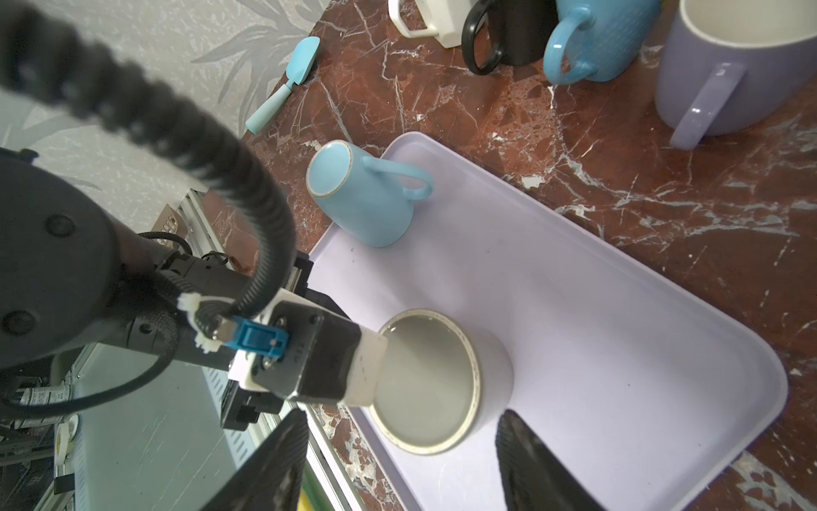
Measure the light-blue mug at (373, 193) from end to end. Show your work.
True size ≈ 12.0 cm
Edge pixels: (315, 155), (411, 218)
Apparent size = √((411 − 315)² + (218 − 155)²) = 115 px
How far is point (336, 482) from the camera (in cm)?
30.0
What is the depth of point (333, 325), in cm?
10.8
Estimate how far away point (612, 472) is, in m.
0.202
